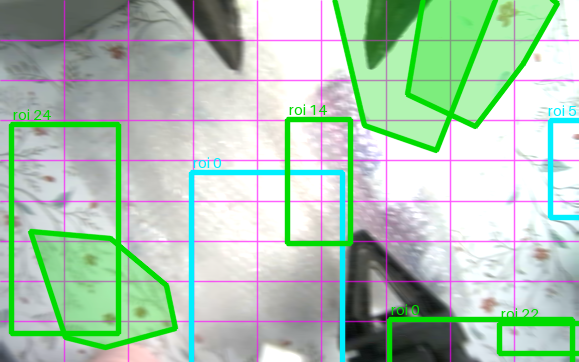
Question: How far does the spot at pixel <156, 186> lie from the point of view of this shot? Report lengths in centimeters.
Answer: 24.0 cm

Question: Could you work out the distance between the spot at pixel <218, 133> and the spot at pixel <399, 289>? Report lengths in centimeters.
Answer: 20.0 cm

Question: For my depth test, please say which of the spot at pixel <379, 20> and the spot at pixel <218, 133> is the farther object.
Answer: The spot at pixel <218, 133>

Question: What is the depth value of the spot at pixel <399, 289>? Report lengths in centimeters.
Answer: 13.2 cm

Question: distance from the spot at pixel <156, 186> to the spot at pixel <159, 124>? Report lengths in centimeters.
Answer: 6.1 cm

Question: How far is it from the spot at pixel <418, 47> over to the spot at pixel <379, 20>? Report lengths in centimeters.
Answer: 16.0 cm

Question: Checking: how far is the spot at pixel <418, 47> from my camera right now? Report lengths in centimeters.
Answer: 19.6 cm

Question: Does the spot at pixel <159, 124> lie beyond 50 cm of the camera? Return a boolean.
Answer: False

